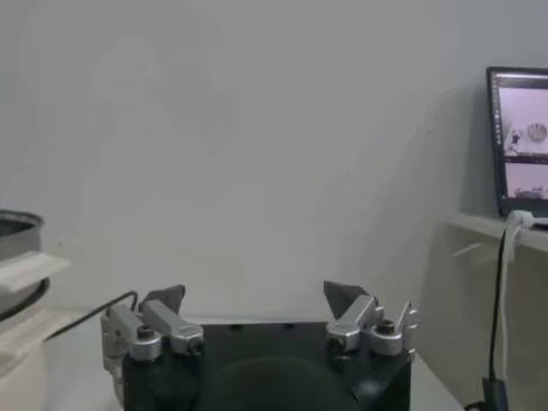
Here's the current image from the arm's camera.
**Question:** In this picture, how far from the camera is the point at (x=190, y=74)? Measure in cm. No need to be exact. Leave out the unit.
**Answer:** 64

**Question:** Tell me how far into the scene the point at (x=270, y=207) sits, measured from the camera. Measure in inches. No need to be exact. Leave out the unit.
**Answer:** 27

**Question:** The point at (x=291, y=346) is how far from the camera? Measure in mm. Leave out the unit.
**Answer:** 154

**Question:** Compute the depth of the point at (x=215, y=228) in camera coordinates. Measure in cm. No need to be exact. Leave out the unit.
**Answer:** 67

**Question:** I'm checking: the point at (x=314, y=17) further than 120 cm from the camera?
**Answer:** nope

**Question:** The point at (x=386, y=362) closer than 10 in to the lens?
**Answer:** yep

